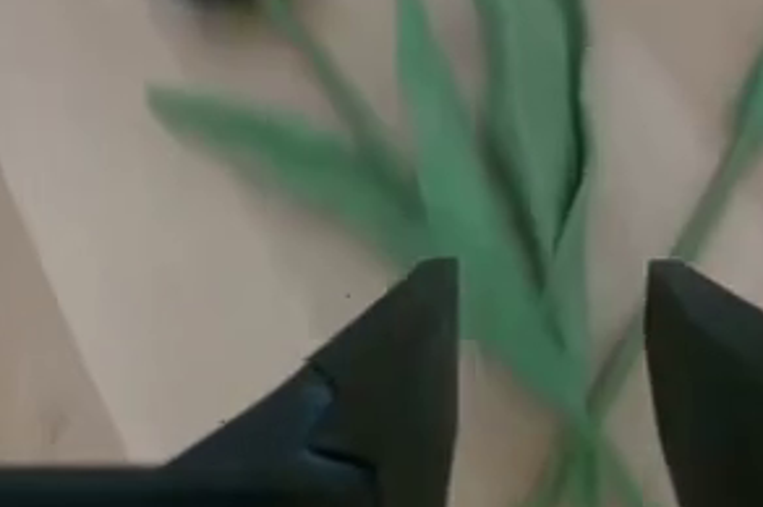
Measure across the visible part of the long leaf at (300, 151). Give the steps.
Real span ≈ 1.5 cm
Endpoints: (280, 186), (313, 130)
Span in pixels = √((313 - 280)² + (186 - 130)²) = 65 px
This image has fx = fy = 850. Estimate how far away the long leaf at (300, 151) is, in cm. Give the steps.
Depth = focal length · real span / span in pixels = 850 · 1.5 / 65 = 19.6 cm
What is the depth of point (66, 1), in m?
0.204
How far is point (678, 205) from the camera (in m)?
0.184
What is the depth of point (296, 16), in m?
0.200
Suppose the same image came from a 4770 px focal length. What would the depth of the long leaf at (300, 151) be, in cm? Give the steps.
Depth = focal length · real span / span in pixels = 4770 · 1.5 / 65 = 110.1 cm
